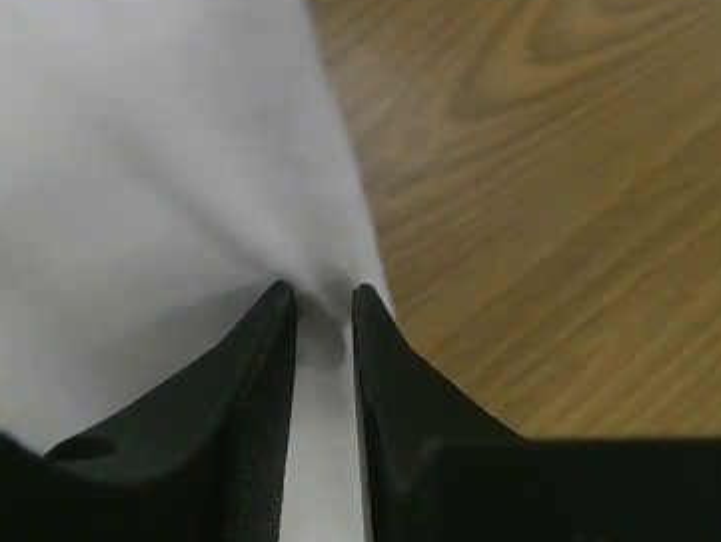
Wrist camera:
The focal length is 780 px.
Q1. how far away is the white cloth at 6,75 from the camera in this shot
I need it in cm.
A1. 12.0 cm

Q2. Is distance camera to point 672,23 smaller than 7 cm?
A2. nope

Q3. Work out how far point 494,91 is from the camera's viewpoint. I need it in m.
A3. 0.160 m

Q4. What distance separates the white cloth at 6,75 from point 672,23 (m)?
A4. 0.139 m

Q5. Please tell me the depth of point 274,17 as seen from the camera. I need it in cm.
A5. 13.5 cm

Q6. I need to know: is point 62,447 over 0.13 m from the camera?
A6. nope

